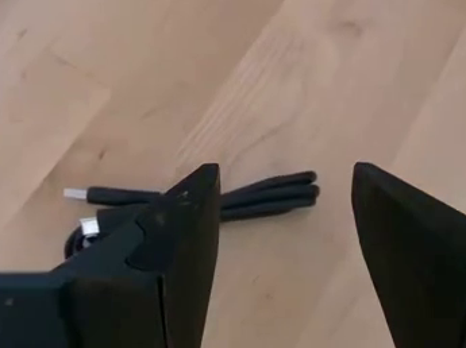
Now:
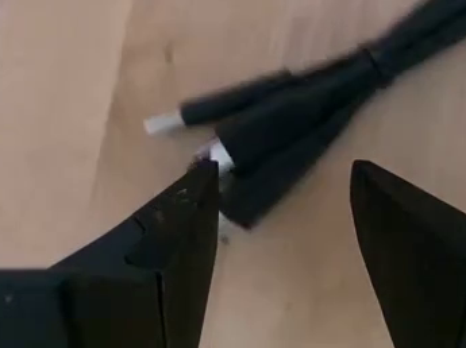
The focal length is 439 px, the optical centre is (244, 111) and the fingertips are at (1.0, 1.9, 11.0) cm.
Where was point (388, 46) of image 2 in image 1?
[220, 204]
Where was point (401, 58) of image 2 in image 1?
[222, 213]
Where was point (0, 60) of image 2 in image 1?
[0, 114]
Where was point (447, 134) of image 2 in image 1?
[240, 272]
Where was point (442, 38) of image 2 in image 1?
[253, 210]
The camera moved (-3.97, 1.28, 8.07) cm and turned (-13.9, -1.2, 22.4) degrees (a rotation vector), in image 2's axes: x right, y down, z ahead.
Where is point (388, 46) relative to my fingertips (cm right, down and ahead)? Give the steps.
Same point in image 1: (220, 204)
Lens distortion: small
Corrected for the turn = (220, 204) rotated by (13.9, 1.2, -22.4) degrees = (246, 99)
Shift in x = 246 − 388 = -142 px
Pixels from centre = 246 − 244 = 2 px
Depth = (focal length × move right − pixels from centre × move ahead) ÷ shift = (439 × (-3.97) − 2 × 8.07) ÷ (-142) = (-1742.83 − 16.14) ÷ (-142) = -1758.97 ÷ (-142) = 12.4 cm
Right of the camera = (x − centre x) × depth ÷ focal length = (388 − 244) × 12.4 ÷ 439 = 4.1 cm
Down from the camera = (y − centre y) × depth ÷ focal length = (46 − 111) × 12.4 ÷ 439 = -1.8 cm
From the fingertips = (right, down, depth) − fingertips = (4.1, -1.8, 12.4) − (1.0, 1.9, 11.0) = (3.1, -3.7, 1.4) cm
Between the fingers? no
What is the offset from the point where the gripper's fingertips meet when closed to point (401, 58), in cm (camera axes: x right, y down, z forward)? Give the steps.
Same point in image 1: (222, 213)
Lens distortion: small
Corrected for the turn = (222, 213) rotated by (13.9, 1.2, -22.4) degrees = (251, 106)
Shift in x = 251 − 401 = -150 px
Pixels from centre = 251 − 244 = 7 px
Depth = (focal length × move right − pixels from centre × move ahead) ÷ shift = (439 × (-3.97) − 7 × 8.07) ÷ (-150) = (-1742.83 − 56.49) ÷ (-150) = -1799.32 ÷ (-150) = 12.0 cm
Right of the camera = (x − centre x) × depth ÷ focal length = (401 − 244) × 12.0 ÷ 439 = 4.3 cm
Down from the camera = (y − centre y) × depth ÷ focal length = (58 − 111) × 12.0 ÷ 439 = -1.4 cm
From the fingertips = (right, down, depth) − fingertips = (4.3, -1.4, 12.0) − (1.0, 1.9, 11.0) = (3.3, -3.3, 1.0) cm
Between the fingers? no
